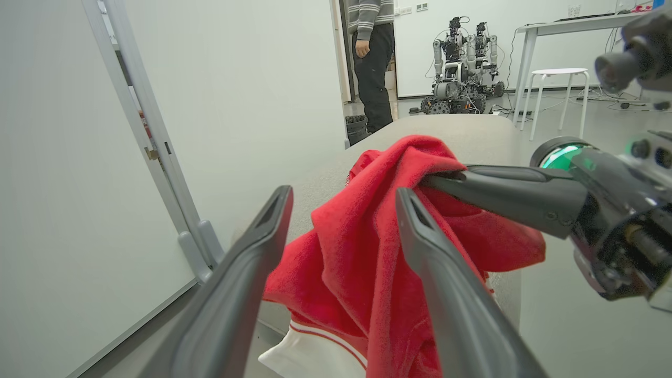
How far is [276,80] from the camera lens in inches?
40.07

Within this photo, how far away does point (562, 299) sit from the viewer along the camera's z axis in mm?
639

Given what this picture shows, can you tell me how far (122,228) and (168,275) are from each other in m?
0.196

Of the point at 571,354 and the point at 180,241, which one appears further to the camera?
the point at 180,241

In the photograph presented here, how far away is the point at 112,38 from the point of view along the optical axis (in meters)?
0.571

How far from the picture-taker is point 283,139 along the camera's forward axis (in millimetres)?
1082

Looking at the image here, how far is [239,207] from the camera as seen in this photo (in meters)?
0.926

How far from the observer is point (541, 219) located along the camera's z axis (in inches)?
4.49

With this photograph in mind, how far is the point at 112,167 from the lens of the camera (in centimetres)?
59.9

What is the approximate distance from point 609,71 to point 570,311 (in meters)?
0.768

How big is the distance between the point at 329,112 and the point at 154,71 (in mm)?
829

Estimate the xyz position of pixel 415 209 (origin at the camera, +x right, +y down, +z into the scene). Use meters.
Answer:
(0.028, 0.010, 0.092)

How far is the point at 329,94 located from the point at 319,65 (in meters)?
0.145

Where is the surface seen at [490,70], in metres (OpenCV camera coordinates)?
(1.721, -1.248, 2.851)

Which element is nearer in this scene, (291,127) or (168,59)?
(168,59)

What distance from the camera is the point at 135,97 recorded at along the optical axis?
62.8cm

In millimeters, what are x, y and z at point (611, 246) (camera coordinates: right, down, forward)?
(111, 26, 99)

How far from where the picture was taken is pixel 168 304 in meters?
0.734

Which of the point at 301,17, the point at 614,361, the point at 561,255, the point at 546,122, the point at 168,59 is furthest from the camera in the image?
the point at 546,122

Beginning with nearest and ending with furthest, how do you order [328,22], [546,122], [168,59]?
1. [168,59]
2. [328,22]
3. [546,122]

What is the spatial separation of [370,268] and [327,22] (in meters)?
1.400

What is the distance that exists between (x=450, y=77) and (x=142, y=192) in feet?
8.699
